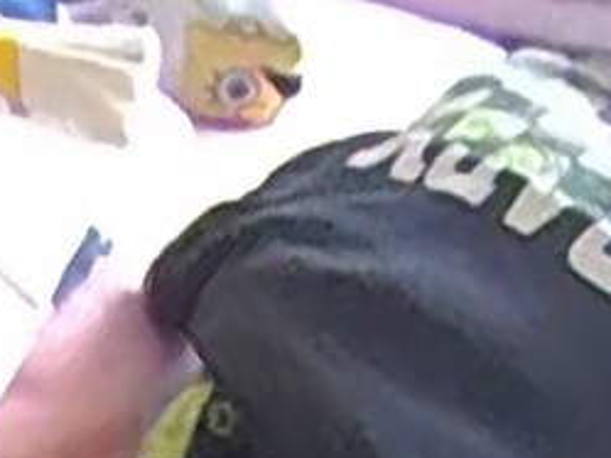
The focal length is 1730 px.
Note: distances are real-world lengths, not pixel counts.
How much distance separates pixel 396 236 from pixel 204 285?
2.69 inches

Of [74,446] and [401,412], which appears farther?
[74,446]

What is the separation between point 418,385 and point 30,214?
22.6 cm

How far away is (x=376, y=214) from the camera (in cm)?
56.0

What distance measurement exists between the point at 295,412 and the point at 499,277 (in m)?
0.083

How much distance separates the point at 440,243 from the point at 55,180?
0.186m

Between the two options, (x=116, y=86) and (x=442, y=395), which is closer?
(x=442, y=395)

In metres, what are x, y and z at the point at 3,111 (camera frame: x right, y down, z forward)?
(-0.123, -0.048, 0.699)

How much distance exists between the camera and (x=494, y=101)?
0.682 metres

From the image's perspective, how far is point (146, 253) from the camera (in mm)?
666

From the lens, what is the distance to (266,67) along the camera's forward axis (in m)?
0.834

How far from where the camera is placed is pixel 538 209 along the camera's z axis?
0.555 meters

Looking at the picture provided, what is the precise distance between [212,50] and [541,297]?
1.135 ft

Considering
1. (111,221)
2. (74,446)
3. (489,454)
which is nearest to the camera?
(489,454)

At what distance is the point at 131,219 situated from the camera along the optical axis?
2.198ft

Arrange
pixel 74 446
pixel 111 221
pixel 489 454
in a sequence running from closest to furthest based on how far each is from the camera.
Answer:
pixel 489 454, pixel 74 446, pixel 111 221

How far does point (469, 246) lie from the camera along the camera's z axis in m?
0.564

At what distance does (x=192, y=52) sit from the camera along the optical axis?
0.852m

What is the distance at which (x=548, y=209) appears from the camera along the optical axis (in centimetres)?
55.5

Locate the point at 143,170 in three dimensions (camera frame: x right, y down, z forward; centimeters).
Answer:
(-6.3, -2.3, 67.8)

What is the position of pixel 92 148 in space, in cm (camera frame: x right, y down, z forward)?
(-8.5, -3.2, 68.4)

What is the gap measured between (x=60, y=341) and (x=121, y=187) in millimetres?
77

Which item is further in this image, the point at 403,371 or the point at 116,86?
the point at 116,86
